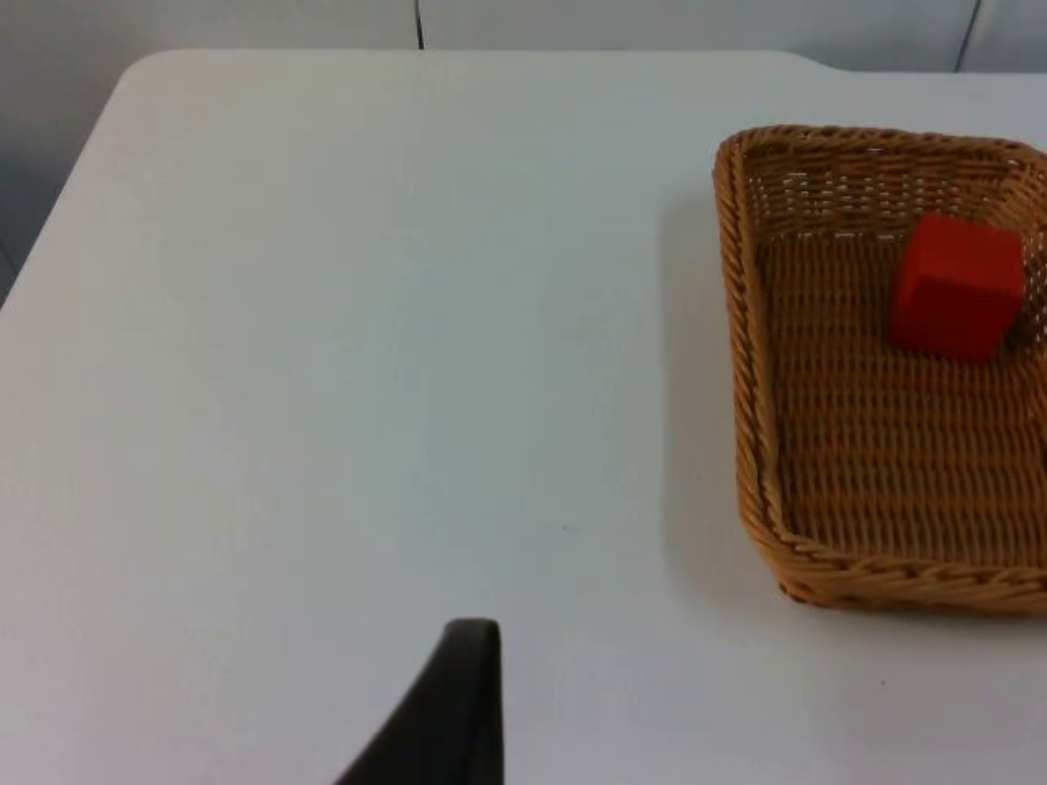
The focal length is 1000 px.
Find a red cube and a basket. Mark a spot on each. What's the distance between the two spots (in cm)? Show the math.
Red cube: at (961, 277), depth ≈ 48.5 cm
Basket: at (892, 465), depth ≈ 47.8 cm
Gap across the image ≈ 9.6 cm
Depth gap = 48.5 − 47.8 = 0.7 cm
Straight-line distance = √(gap across the image² + depth gap²) = √(9.6² + 0.7²) = 9.6 cm
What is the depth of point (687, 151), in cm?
65.7
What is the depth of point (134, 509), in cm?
46.4
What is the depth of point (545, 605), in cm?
43.8
